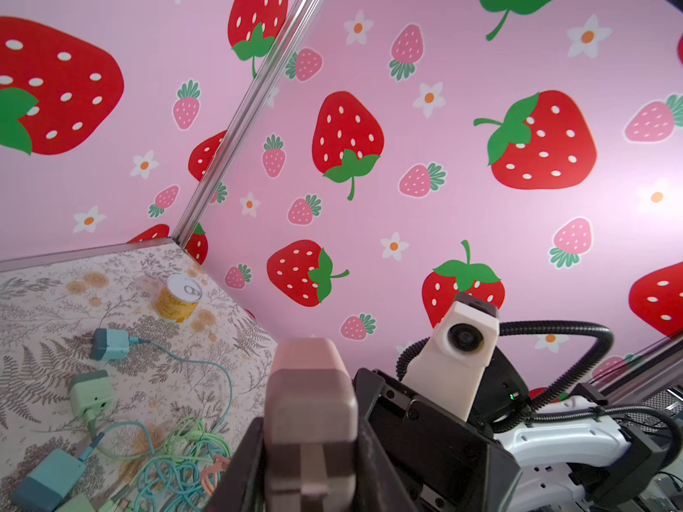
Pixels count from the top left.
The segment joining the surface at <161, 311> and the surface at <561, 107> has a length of 856 mm.
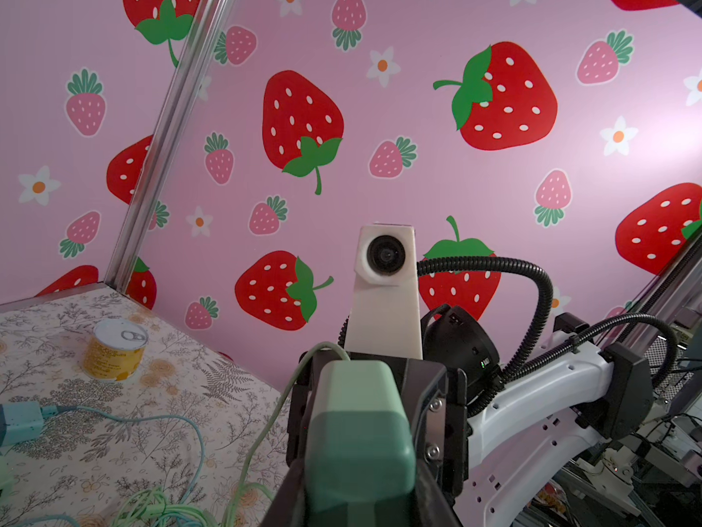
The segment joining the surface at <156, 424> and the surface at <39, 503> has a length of 154 mm.
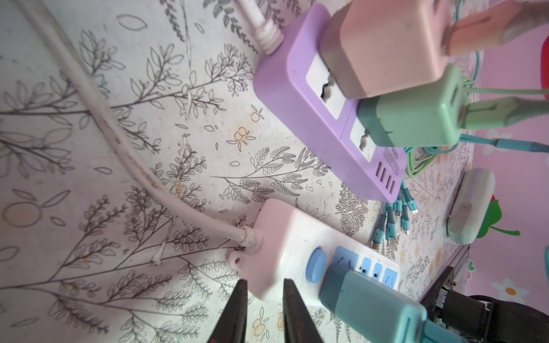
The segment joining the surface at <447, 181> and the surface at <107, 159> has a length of 528 mm.
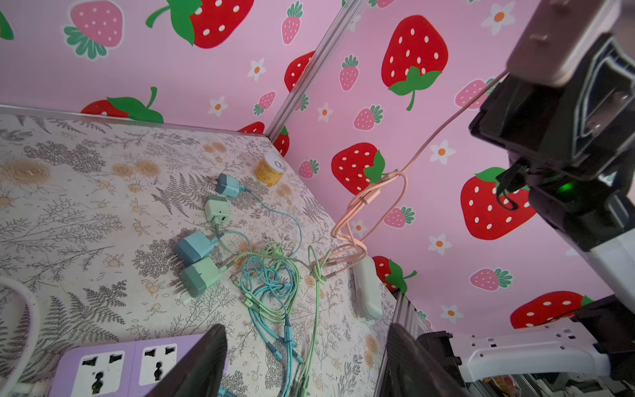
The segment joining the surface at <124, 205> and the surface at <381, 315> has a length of 586 mm.
